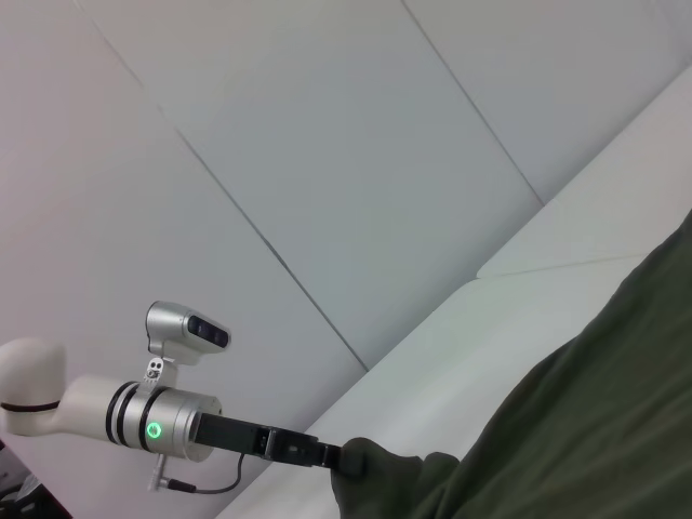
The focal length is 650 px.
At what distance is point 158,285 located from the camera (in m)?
0.88

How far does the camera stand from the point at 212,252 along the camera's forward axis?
901 millimetres

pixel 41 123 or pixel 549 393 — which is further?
pixel 41 123

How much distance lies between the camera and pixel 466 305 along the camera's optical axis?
862 mm

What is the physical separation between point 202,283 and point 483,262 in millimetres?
427

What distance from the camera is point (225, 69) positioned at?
909 millimetres

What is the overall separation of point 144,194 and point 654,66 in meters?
0.86

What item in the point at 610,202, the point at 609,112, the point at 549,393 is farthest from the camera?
the point at 609,112

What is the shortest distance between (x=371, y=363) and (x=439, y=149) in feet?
1.12

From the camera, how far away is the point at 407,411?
0.69 metres

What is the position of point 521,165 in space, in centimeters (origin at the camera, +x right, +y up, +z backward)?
(26.9, 15.5, -104.4)

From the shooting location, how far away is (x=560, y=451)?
45.0 centimetres

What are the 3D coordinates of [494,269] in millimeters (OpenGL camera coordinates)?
(197, -9, -904)

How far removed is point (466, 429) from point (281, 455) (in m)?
0.16

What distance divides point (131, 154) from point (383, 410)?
1.539 ft

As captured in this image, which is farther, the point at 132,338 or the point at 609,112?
the point at 609,112

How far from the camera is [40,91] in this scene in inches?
33.00

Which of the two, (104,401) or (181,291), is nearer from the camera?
(104,401)

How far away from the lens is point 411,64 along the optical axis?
99.0 centimetres

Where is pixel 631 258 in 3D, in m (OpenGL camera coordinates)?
(0.271, 0.004, -0.639)

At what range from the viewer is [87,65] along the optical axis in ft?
2.81

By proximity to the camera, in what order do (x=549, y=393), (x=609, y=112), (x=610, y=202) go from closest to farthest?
(x=549, y=393) < (x=610, y=202) < (x=609, y=112)

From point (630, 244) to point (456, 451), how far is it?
11.30 inches
